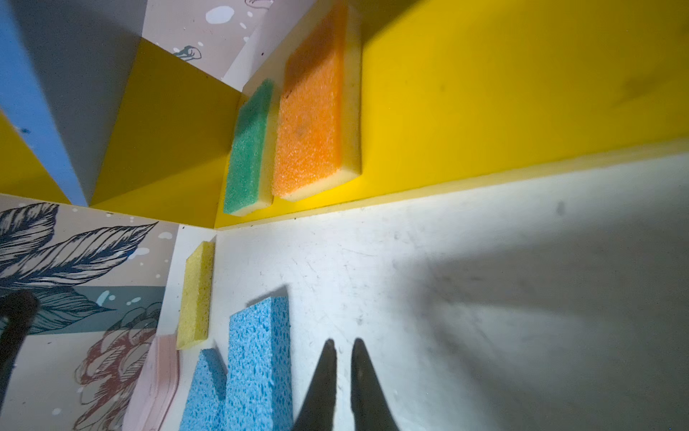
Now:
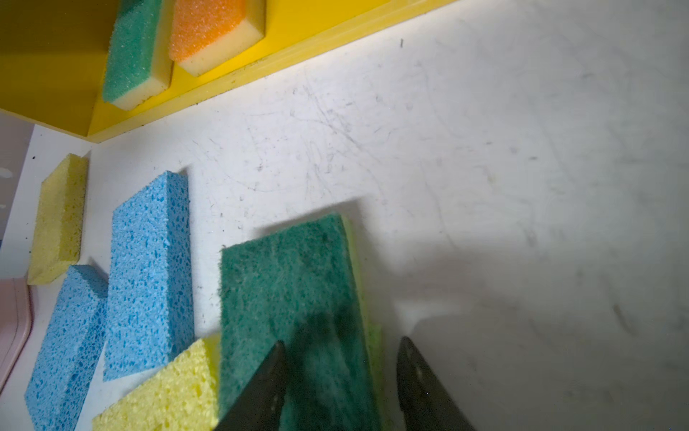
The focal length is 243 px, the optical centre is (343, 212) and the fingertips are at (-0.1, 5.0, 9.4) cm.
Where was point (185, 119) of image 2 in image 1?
[285, 231]
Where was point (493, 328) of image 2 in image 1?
out of view
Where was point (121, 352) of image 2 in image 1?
out of view
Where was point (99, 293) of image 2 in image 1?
[219, 392]
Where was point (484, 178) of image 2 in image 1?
out of view
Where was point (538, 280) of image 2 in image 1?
out of view
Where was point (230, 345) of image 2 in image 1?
out of view
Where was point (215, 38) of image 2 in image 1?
[311, 182]
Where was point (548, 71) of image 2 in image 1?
out of view
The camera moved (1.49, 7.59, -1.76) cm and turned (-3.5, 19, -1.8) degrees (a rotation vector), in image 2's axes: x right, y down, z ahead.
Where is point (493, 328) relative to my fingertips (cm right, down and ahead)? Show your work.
Match in image 1: out of view, so can't triangulate
Depth by eye: about 8.7 cm
Right of the camera: about 5.4 cm
Down from the camera: about 3.9 cm
Offset = (right, down, depth) - fingertips = (5.4, 3.9, 8.7) - (-0.1, 5.0, 9.4) = (5.5, -1.1, -0.7) cm
Between the fingers? no
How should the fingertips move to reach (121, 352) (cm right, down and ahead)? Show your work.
Match in image 1: out of view, so can't triangulate
Depth by eye: about 16.3 cm
Right of the camera: about -15.0 cm
Down from the camera: about 8.9 cm
Offset = (right, down, depth) - fingertips = (-15.0, 8.9, 16.3) - (-0.1, 5.0, 9.4) = (-14.9, 3.9, 6.9) cm
Between the fingers? no
